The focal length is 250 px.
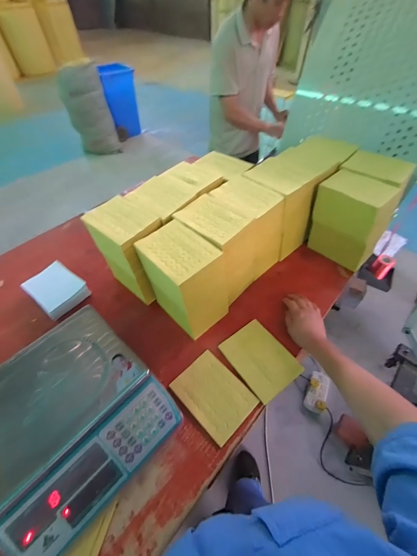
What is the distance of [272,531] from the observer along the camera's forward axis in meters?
0.23

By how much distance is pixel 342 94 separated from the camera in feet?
2.60

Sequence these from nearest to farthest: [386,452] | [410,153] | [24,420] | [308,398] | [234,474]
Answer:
[386,452]
[24,420]
[410,153]
[234,474]
[308,398]

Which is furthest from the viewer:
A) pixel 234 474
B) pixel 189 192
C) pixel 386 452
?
pixel 234 474

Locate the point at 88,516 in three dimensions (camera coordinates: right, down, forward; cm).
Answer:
(-19.0, 38.0, 39.6)

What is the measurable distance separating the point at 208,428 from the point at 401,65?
3.513ft

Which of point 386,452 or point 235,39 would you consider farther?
point 235,39

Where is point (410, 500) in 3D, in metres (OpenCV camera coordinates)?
(0.204, 0.225, 0.252)

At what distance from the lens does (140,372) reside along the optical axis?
473 mm

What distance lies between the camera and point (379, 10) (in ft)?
2.34

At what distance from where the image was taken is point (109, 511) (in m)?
0.42

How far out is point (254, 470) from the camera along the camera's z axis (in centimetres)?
110.8

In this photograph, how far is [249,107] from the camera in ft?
4.42

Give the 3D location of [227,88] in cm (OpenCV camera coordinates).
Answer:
(9.5, -96.9, 127.8)

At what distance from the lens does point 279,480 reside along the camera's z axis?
1.12 meters

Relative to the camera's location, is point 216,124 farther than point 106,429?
Yes

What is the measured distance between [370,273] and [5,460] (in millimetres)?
1792

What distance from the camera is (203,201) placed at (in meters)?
0.62

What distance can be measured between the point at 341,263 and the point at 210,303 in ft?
1.41

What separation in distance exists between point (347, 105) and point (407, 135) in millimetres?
198

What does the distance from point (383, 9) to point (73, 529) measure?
139.1cm

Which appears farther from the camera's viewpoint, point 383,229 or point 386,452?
point 383,229

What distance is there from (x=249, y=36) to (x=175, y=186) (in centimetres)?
102.9
